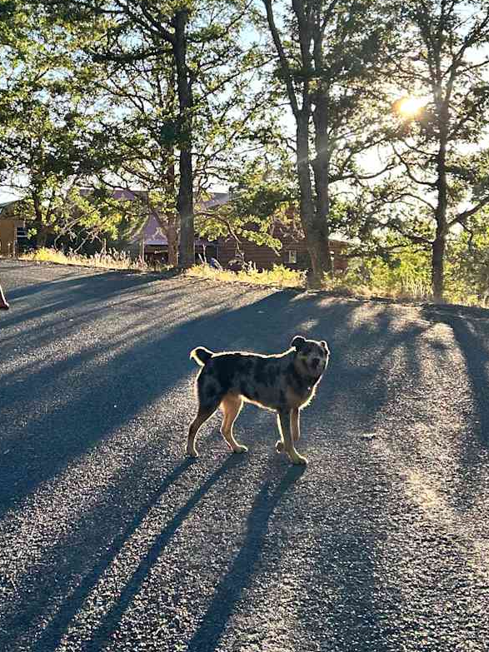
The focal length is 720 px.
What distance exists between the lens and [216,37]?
2241 centimetres

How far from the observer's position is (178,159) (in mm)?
23674

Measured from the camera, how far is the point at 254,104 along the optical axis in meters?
23.8

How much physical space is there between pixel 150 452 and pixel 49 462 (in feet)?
2.74

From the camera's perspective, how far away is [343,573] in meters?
4.27

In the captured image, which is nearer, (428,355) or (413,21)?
(428,355)

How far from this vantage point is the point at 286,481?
5629mm

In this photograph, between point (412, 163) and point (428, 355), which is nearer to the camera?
point (428, 355)

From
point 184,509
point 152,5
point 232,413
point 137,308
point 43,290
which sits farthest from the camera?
point 152,5

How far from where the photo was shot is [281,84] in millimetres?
22161

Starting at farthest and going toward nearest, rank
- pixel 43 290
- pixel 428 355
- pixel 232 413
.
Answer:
pixel 43 290
pixel 428 355
pixel 232 413

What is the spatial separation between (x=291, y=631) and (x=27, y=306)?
11.6 metres

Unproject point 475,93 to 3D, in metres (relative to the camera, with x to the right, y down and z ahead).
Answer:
(6.22, -6.38, 19.84)

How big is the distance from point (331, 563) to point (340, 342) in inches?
250

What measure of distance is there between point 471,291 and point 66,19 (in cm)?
1559

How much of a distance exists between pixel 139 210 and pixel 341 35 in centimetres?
1160

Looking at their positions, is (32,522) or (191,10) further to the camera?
(191,10)

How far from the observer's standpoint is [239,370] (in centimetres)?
598

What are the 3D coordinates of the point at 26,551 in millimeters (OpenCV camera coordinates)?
(-1332, 1343, 4460)

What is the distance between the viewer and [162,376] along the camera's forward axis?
8695mm

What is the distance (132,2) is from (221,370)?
19328 mm

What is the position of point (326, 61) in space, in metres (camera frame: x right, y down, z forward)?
(2.27, -7.26, 19.22)

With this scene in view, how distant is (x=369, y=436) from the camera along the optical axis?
261 inches
